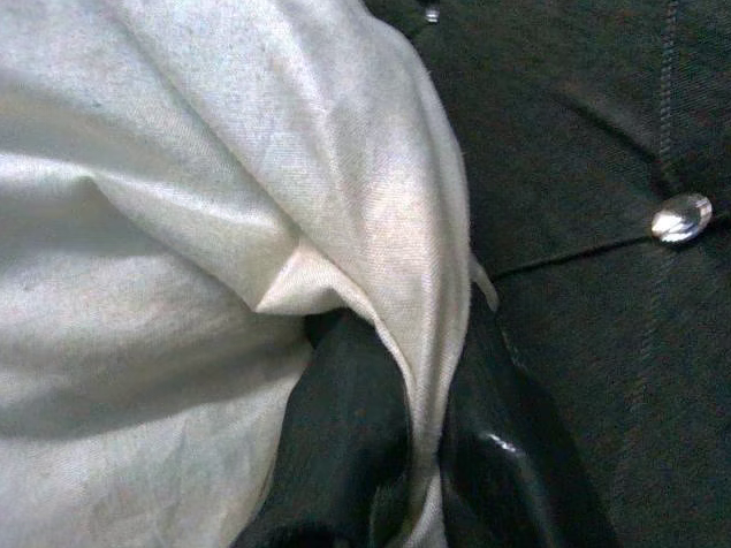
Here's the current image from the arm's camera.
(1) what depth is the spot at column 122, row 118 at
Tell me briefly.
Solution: Close to 71 millimeters.
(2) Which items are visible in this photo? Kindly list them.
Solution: Pale cloth, dark gripper fingers, dark stitched surface, shiny studs
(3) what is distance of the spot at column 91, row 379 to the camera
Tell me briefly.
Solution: About 71 millimeters from the camera.
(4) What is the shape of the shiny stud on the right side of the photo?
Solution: It appears rounded, like an oval.
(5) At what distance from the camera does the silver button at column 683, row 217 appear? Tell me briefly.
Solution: 190 millimeters from the camera.
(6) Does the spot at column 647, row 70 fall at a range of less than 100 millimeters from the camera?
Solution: No
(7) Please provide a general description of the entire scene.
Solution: The photo is a close view of pale fabric that is bunched and folded between two dark gripper fingers at the bottom. Behind it on the right is a dark, stitched surface with shiny, faceted studs set into it.
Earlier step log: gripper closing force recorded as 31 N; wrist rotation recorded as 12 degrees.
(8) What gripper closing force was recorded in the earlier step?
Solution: 31 N
